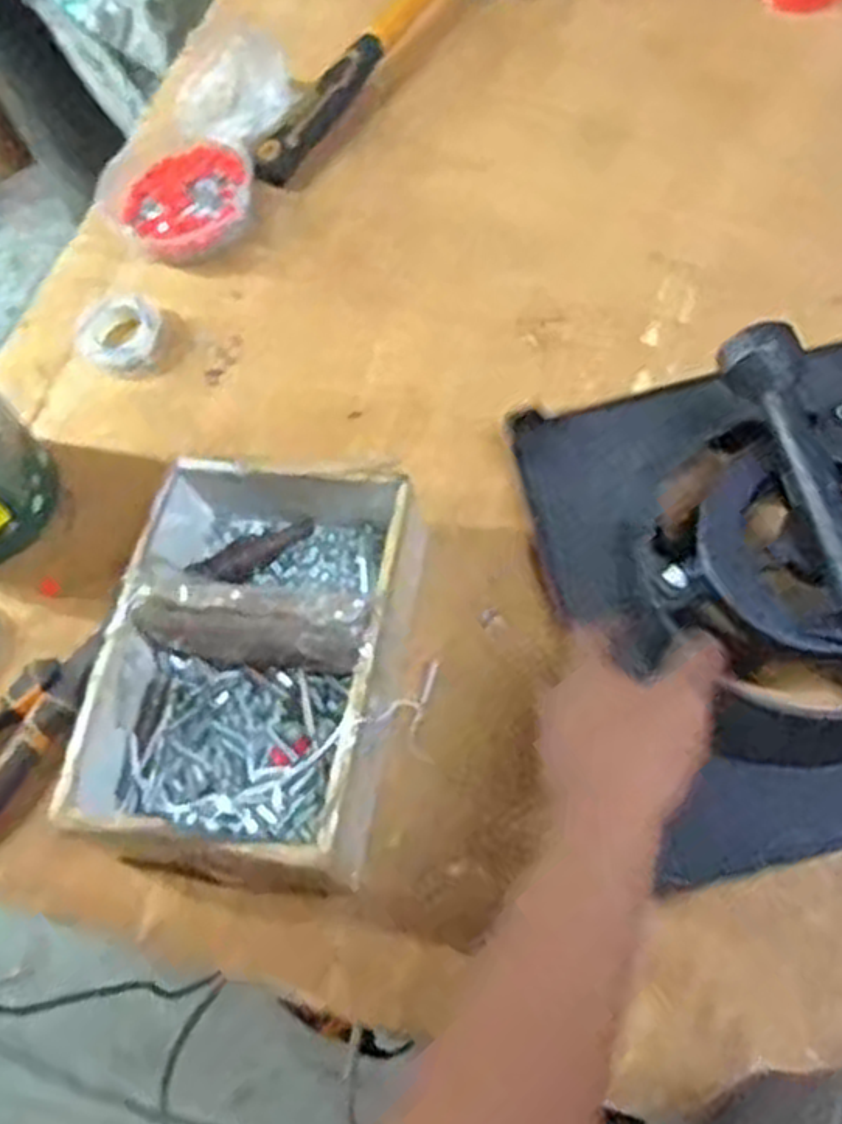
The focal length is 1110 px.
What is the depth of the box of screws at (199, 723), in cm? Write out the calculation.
Endpoints: (279, 471), (199, 877)
True span ≈ 23.2 cm
Span in pixels = √((279 − 199)² + (877 − 471)²) = 414 px
Depth = focal length × true span / span in pixels = 1110 × 23.2 / 414 = 62.2 cm
